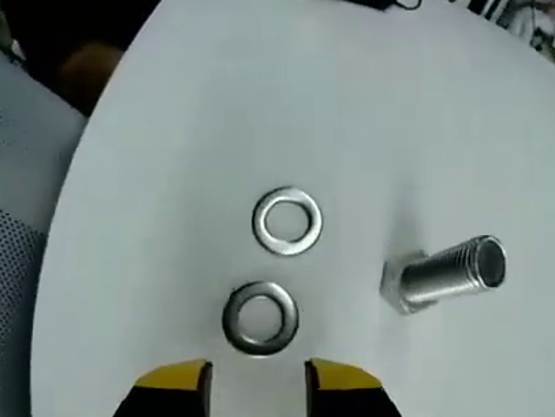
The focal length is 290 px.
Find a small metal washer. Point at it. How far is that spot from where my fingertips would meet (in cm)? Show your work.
Where the fingertips would meet: pixel (268, 353), depth: about 12.8 cm
Small metal washer: pixel (286, 194), depth: about 15.0 cm
Forward = object depth - fingertip depth = 15.0 - 12.8 = 2.2 cm
Right of the fingertips: about 1.1 cm
Down from the fingertips: about -7.7 cm
Total distance = sqrt(forward^2 + right^2 + down^2) = sqrt(2.2^2 + 1.1^2 + (-7.7)^2) = 8.1 cm
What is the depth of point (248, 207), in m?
0.150
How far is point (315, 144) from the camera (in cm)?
15.7
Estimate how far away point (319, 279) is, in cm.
13.8
